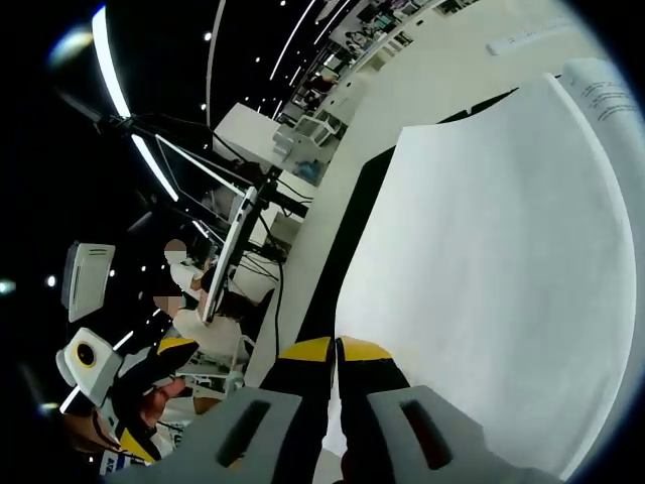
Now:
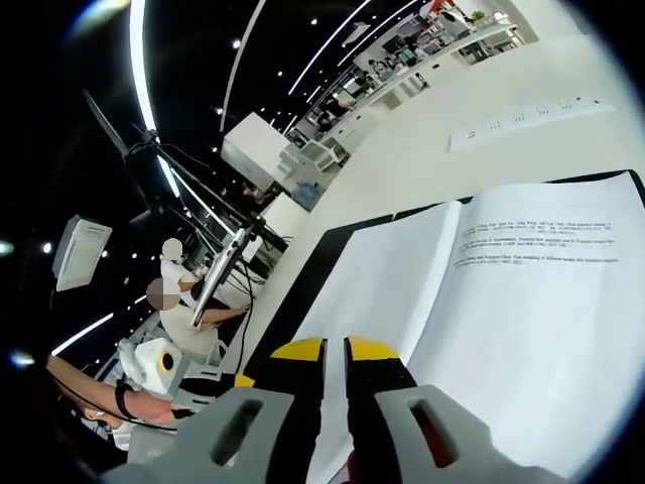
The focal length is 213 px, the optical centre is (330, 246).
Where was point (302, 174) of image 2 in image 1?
[300, 153]
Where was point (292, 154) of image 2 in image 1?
[286, 135]
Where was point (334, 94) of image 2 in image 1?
[315, 72]
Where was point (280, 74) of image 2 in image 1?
[258, 59]
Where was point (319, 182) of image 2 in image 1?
[319, 157]
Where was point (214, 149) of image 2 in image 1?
[204, 146]
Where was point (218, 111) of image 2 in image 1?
[202, 106]
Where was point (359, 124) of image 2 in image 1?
[350, 91]
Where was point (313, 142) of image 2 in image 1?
[306, 118]
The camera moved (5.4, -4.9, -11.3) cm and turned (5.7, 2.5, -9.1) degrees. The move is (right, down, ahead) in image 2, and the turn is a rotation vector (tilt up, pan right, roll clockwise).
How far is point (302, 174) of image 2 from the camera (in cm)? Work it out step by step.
Match in image 1: (300, 153)
Lens distortion: too large to triangulate
Estimated depth ≈ 377.4 cm
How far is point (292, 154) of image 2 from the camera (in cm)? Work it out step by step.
Match in image 1: (286, 135)
Lens distortion: too large to triangulate
Estimated depth ≈ 345.8 cm
